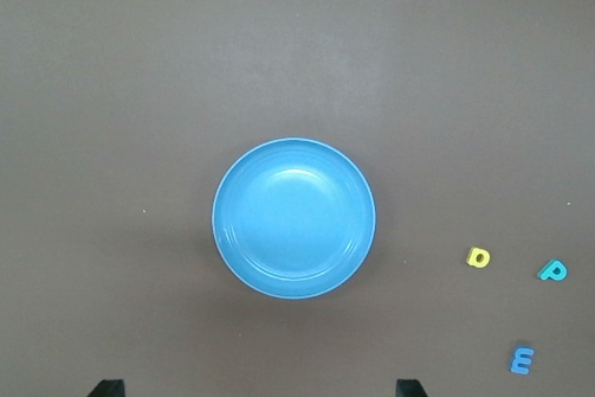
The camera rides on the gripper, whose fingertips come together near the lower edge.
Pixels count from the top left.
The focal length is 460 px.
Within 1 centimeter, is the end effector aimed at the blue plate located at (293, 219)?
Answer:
No.
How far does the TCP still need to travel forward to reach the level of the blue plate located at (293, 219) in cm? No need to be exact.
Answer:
41
